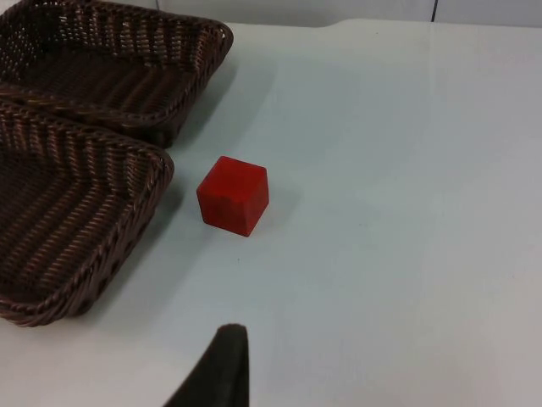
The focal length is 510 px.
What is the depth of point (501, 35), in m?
0.683
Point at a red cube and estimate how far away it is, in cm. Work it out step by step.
Position in the image: (234, 190)
Edge pixels: (222, 228), (244, 161)
Size in the image = √((244 - 222)² + (228 - 161)²) = 71 px
True size ≈ 6.7 cm
Distance = focal length · true size / size in the image = 510 · 6.7 / 71 = 48.1 cm
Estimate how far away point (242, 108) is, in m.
0.612
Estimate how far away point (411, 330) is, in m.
0.420
